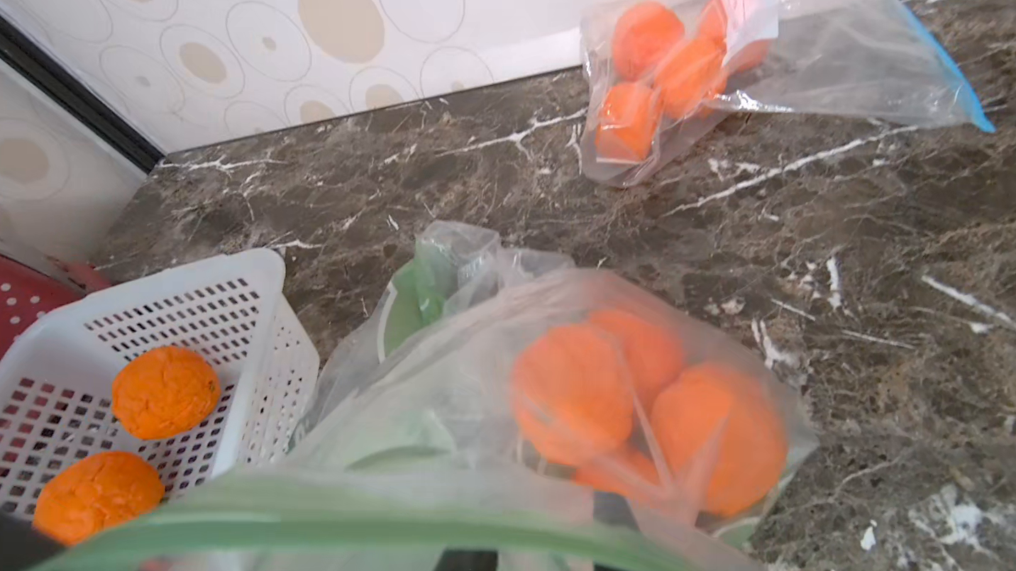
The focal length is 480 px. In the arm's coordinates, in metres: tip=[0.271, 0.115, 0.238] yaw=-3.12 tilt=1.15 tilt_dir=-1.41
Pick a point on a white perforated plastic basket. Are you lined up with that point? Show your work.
White perforated plastic basket: at (197, 284)
Going straight down, the gripper lands at: (549, 522)
Offset right in the image: about -0.334 m
Offset up in the image: about 0.196 m
Image right, in the arm's axes = (cos(yaw), sin(yaw)) = (cos(-3.12), sin(-3.12)) = (-1.000, -0.022)
Image up, in the arm's axes = (-sin(yaw), cos(yaw)) = (0.022, -1.000)
Move = offset right * image right + offset up * image up = -0.334 * (-1.000, -0.022) + 0.196 * (0.022, -1.000) = (0.338, -0.189) m
Goal = tip + move = (0.271, 0.115) + (0.338, -0.189) = (0.609, -0.074) m
Distance to move = sqrt(0.338^2 + (-0.189)^2) = 0.387 m
Lined up (within 0.02 m)? 0.387 >= 0.02, so no
